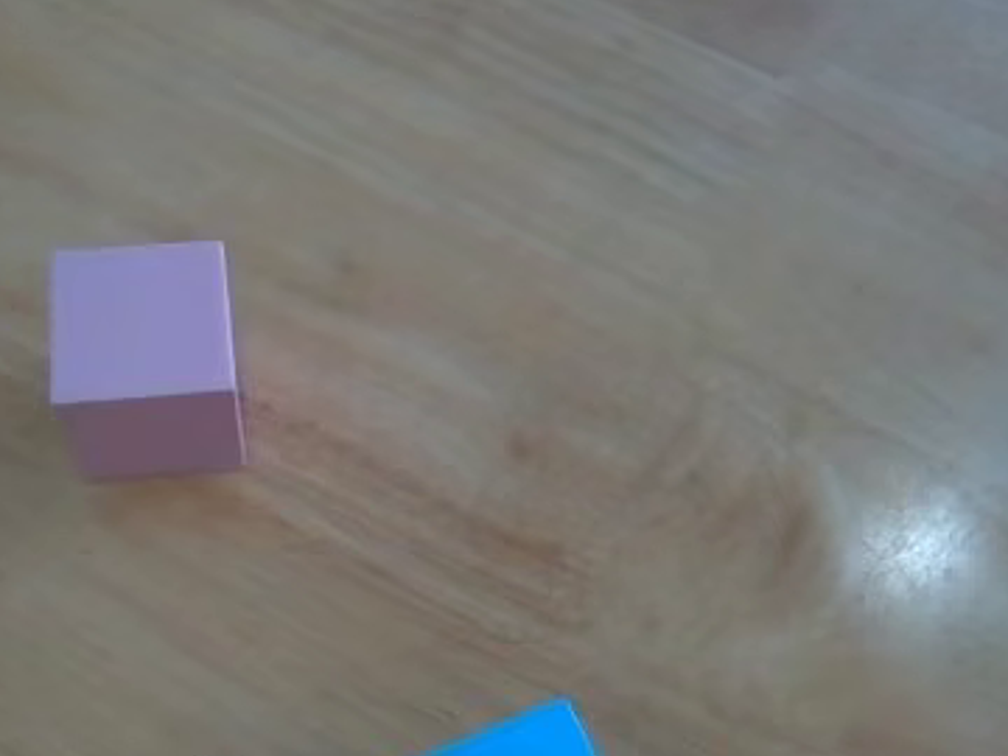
**What's the minimum gripper opening that fits around the pink cube in cm? Just the number.**
2.9

**Depth reading at the pink cube in cm? Just the number.**
18.1

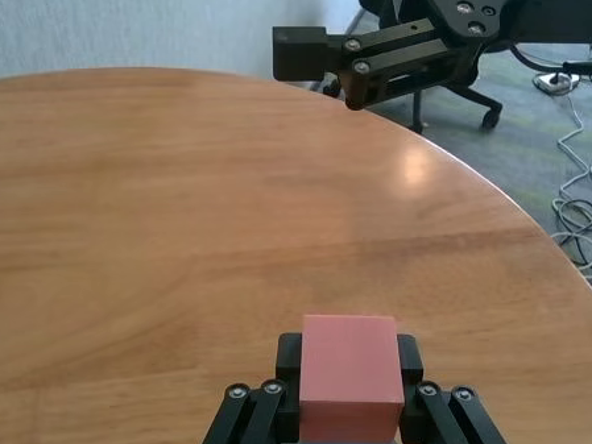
**What's the minimum gripper opening that fits around the pink block in cm? Just the number.**
2.8

**Depth reading at the pink block in cm? Just the number.**
14.2

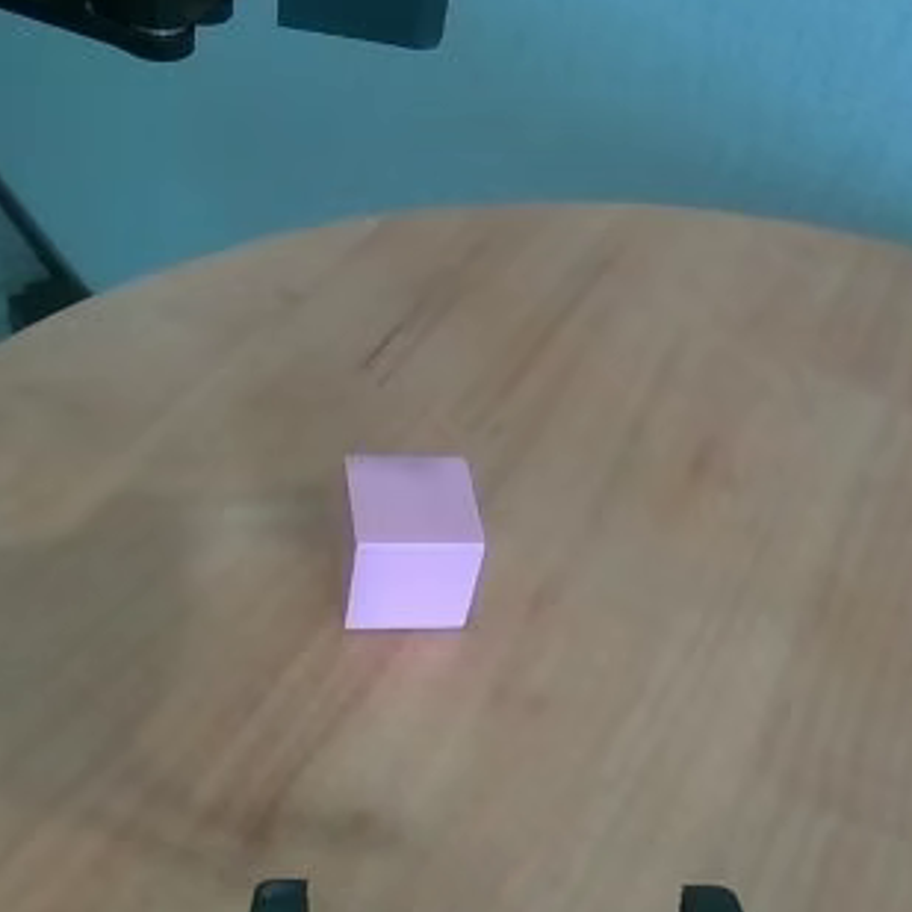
**Depth reading at the pink cube in cm? Just the number.**
27.2

